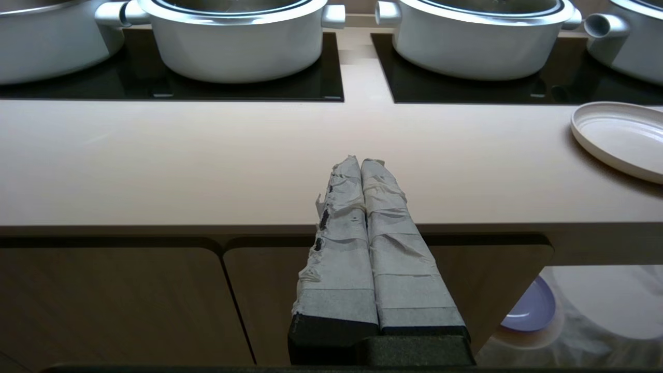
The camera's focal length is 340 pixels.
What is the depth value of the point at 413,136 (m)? That's 0.487 meters.
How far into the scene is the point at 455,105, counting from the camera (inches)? Around 22.0 inches.
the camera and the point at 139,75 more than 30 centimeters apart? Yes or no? Yes.
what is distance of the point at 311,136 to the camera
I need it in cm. Estimated at 48.1 centimeters.
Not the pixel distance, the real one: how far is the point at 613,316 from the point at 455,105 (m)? It's about 0.616 meters.
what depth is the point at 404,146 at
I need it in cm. Approximately 46.7 centimeters.
